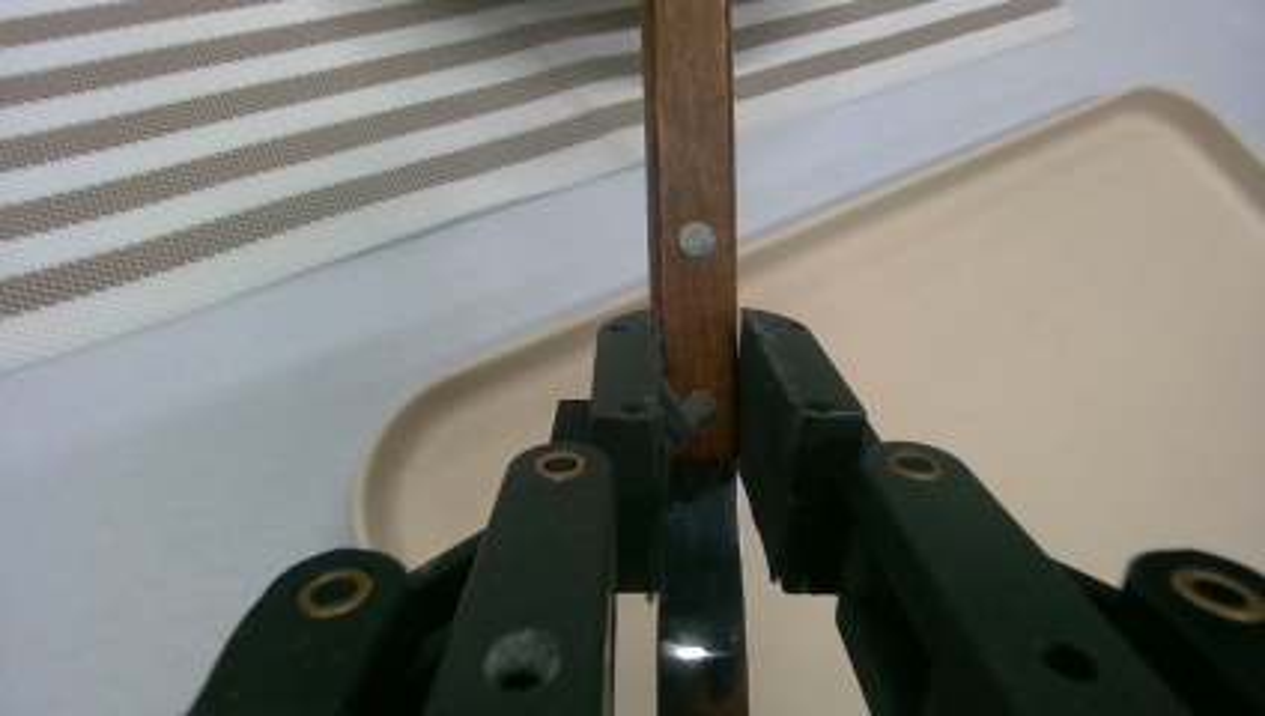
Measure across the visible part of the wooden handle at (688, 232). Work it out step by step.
True size ≈ 1.4 cm
Edge pixels: (648, 233), (735, 231)
Size in the image = sqrt((735 - 648)^2 + (233 - 231)^2) = 87 px
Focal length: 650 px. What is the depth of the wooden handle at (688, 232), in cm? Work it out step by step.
Distance = focal length * true size / size in the image = 650 * 1.4 / 87 = 10.5 cm
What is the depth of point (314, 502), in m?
0.16
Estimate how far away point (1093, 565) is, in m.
0.19
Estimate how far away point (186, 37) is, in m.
0.20
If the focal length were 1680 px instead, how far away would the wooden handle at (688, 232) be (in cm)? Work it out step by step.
Distance = focal length * true size / size in the image = 1680 * 1.4 / 87 = 27.0 cm
